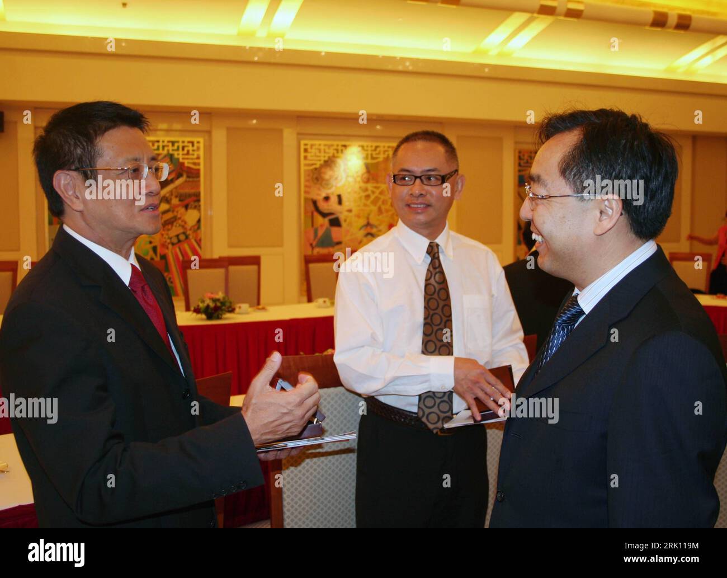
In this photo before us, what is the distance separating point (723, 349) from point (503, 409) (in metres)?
1.55

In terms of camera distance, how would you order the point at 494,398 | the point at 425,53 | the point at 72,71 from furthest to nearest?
the point at 425,53
the point at 72,71
the point at 494,398

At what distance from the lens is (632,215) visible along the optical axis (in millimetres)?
1356

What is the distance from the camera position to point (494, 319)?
244cm

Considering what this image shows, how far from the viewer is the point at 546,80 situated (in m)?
9.32

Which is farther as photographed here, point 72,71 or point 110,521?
point 72,71

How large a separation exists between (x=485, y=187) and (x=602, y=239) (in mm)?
8798

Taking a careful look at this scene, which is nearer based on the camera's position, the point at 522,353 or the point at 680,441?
the point at 680,441

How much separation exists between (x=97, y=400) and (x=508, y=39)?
895cm

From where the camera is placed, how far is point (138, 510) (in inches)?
49.3

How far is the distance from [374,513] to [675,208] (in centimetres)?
1059

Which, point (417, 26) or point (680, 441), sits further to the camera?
point (417, 26)

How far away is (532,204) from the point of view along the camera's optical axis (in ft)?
4.95

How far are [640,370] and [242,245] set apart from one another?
8.14 meters

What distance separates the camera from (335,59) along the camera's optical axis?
27.5 feet

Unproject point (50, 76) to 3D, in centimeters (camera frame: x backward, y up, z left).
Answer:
(-755, 258, 380)

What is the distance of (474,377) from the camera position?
1973mm

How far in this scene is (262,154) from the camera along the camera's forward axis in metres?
8.88

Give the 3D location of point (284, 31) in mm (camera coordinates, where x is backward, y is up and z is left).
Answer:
(-8148, 3376, 1038)

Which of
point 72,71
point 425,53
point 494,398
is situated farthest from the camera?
point 425,53

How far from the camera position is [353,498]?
2420 millimetres

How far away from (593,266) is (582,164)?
231mm

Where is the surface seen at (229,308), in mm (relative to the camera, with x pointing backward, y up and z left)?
(-4980, -152, 1079)
